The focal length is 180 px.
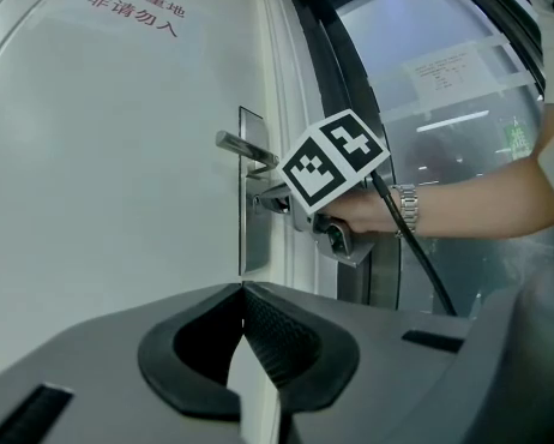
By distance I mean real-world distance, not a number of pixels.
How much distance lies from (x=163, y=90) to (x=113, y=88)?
0.254 feet

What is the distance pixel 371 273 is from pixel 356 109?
616 mm

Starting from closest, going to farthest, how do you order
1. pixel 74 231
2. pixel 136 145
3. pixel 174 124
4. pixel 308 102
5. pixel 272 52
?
pixel 74 231, pixel 136 145, pixel 174 124, pixel 272 52, pixel 308 102

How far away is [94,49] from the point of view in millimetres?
98

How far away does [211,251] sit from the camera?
26.9cm

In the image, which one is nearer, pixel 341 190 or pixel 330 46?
pixel 341 190

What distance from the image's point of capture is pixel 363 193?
0.644ft

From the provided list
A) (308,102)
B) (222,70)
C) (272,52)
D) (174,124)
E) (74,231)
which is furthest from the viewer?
(308,102)

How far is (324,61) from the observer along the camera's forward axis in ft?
1.989

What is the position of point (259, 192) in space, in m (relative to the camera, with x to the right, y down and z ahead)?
(-0.032, -0.056, 0.341)

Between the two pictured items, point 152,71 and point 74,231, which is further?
point 152,71

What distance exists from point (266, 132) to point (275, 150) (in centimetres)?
4.8

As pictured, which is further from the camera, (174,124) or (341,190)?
(174,124)

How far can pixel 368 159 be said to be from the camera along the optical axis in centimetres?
15.4

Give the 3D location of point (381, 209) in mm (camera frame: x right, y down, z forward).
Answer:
(110, -11, 185)

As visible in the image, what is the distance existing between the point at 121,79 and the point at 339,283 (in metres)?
0.722

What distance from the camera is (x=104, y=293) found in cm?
14.9

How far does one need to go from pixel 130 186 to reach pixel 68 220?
8.3 centimetres

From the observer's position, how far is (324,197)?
0.172m

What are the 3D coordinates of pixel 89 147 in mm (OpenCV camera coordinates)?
(-214, -82, 128)

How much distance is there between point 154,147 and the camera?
19.4 centimetres

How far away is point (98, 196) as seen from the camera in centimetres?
14.4

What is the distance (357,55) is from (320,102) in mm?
365
